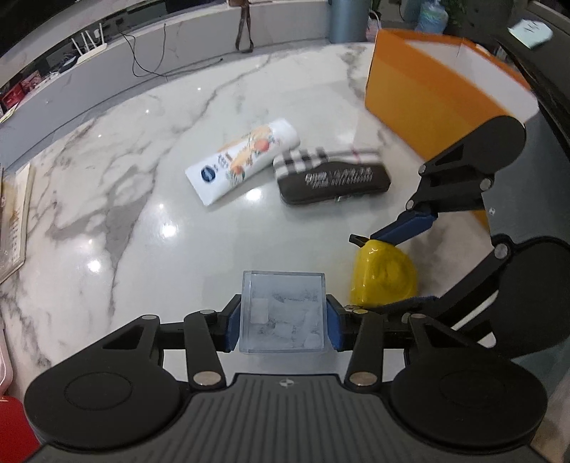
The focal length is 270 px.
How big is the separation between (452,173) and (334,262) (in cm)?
11.5

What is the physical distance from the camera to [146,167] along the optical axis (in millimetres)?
273

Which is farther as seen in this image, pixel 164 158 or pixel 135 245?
pixel 164 158

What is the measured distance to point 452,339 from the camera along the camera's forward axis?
0.07 metres

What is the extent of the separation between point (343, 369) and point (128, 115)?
0.44 metres

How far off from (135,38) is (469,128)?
156.6 cm

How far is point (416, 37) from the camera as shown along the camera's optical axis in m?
0.24

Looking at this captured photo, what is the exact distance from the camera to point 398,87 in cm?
25.1

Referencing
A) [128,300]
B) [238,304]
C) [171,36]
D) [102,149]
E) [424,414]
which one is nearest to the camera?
[424,414]

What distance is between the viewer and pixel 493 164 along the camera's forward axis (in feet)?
0.35

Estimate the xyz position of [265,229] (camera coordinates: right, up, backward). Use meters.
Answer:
(-0.018, 0.007, -0.229)

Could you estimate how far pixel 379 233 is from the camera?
0.19m

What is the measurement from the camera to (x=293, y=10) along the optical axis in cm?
121.4

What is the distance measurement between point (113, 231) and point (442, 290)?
0.32m

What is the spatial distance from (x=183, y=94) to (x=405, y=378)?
436 mm

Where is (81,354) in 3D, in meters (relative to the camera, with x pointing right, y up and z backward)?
(-0.060, -0.034, -0.055)

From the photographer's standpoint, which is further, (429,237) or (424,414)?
(429,237)

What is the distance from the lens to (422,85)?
21.9cm

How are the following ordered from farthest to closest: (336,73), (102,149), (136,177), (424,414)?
1. (336,73)
2. (102,149)
3. (136,177)
4. (424,414)

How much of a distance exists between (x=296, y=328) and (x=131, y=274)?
16.1 cm

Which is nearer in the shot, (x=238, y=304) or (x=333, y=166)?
(x=238, y=304)

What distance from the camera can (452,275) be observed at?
205 millimetres

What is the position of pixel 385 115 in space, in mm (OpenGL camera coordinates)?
(126, 154, -295)
